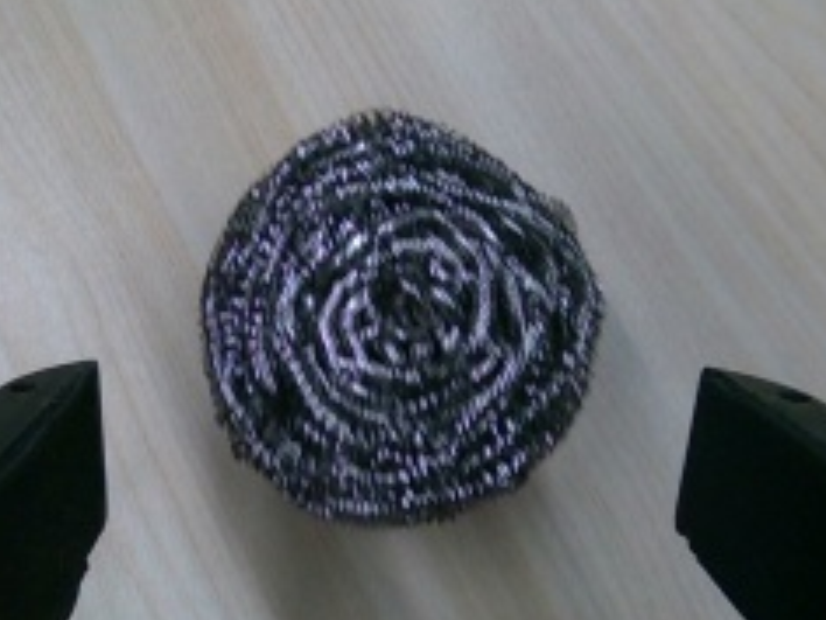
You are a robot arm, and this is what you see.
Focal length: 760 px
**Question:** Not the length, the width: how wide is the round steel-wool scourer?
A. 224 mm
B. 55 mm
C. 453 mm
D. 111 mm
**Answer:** B

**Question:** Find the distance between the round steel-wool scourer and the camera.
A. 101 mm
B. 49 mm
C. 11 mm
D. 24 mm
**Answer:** A

